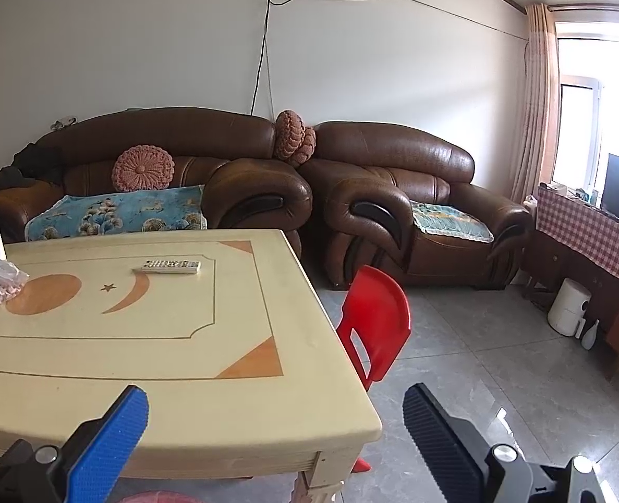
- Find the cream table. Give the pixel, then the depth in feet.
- (174, 415), 1.1 feet
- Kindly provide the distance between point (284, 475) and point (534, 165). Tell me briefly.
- Somewhere around 10.1 feet.
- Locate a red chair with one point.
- (375, 324)
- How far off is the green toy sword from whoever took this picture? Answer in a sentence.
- I can't find the green toy sword in this picture.
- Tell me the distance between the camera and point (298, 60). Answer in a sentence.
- The depth is 6.5 feet.
